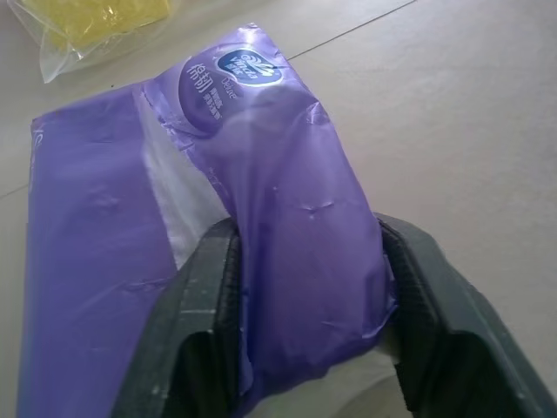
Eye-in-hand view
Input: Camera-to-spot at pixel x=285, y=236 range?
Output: 7.6cm.
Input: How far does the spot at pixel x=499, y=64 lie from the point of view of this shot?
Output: 17.3cm.
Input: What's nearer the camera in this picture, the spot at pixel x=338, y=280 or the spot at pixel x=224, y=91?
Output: The spot at pixel x=338, y=280.
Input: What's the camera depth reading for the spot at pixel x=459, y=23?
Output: 20.0cm.
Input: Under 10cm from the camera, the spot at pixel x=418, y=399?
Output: Yep.
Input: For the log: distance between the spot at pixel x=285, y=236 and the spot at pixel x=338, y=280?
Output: 1.5cm.
